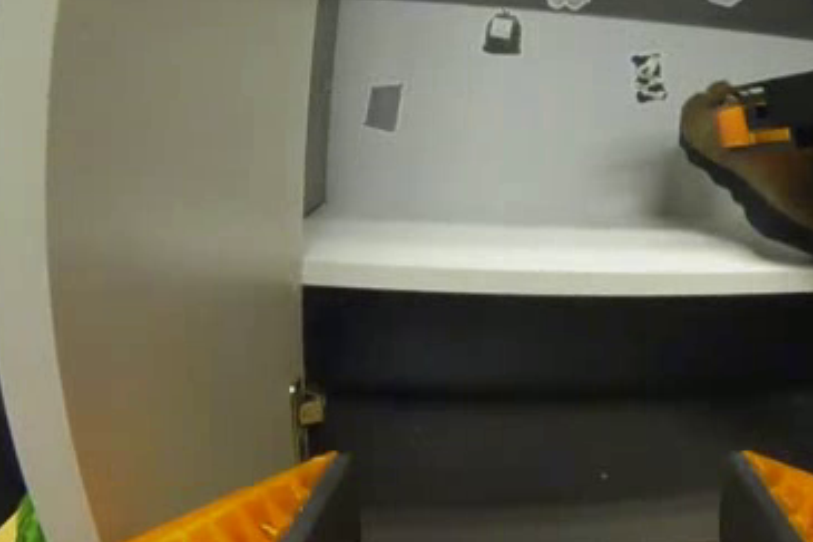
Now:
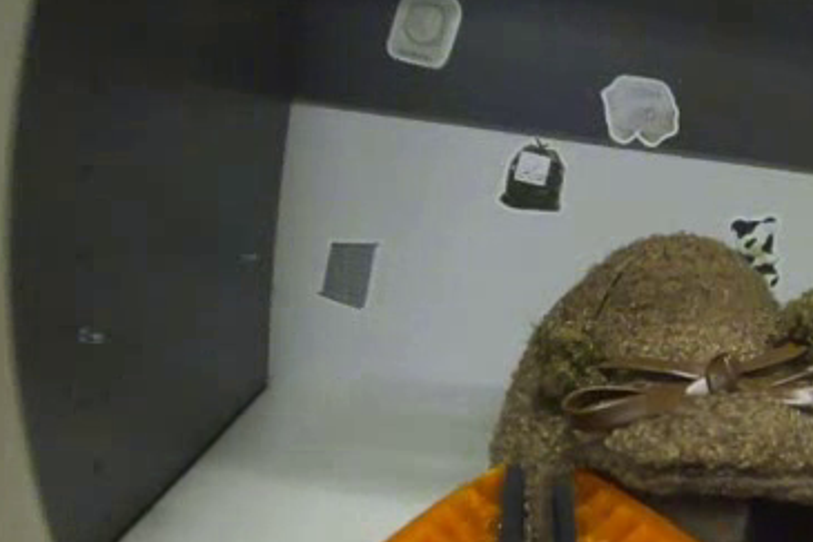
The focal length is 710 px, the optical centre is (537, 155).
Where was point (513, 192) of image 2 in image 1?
[490, 44]
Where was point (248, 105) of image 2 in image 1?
[320, 2]
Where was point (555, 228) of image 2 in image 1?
[518, 66]
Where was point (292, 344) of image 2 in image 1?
[346, 159]
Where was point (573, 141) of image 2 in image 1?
[525, 9]
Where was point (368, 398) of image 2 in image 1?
[404, 192]
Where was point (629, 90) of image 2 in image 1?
out of view
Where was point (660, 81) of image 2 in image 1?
out of view
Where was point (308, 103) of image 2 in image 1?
out of view
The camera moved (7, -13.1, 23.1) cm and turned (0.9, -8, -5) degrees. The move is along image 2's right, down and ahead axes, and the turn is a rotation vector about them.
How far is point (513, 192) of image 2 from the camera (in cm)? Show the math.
Match in image 1: (490, 44)
Lens distortion: too large to triangulate
Depth by eye: about 42.0 cm
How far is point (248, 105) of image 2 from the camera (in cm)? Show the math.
Match in image 1: (320, 2)
Lens distortion: too large to triangulate
Depth by eye: about 33.8 cm
